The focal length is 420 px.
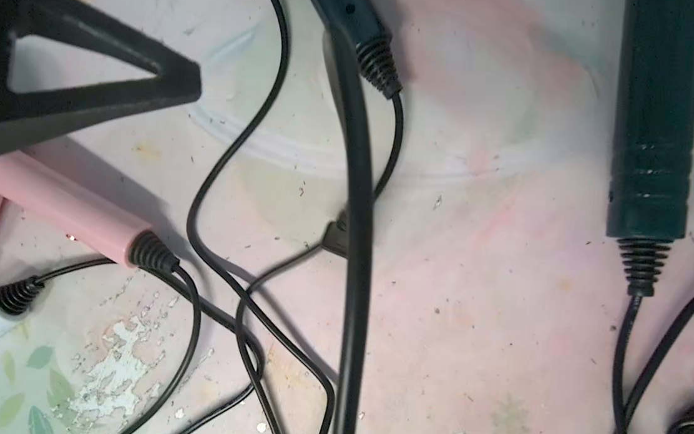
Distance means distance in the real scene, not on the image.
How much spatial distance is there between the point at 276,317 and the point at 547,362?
16.8 centimetres

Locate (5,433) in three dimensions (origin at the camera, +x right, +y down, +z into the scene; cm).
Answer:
(-27.8, 16.4, 31.6)

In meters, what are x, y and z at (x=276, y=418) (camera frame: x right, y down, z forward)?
(-0.048, 0.127, 0.272)

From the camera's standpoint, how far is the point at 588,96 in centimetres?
25.6

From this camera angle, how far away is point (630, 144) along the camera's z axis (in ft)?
0.730

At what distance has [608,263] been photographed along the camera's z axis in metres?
0.243

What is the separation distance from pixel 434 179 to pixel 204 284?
17.2cm

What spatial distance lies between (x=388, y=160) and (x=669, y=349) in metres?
0.184

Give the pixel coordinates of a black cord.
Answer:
(352, 197)

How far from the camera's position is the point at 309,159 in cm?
28.7

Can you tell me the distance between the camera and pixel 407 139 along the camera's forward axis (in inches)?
10.81

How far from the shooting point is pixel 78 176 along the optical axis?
32.5 cm

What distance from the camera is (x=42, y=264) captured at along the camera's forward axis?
1.062 ft

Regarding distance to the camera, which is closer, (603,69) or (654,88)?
(654,88)

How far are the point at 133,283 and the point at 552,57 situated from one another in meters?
0.314

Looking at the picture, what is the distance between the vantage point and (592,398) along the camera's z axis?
236 millimetres

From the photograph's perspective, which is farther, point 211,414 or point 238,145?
point 238,145

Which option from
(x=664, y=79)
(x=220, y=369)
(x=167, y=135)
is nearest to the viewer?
(x=664, y=79)
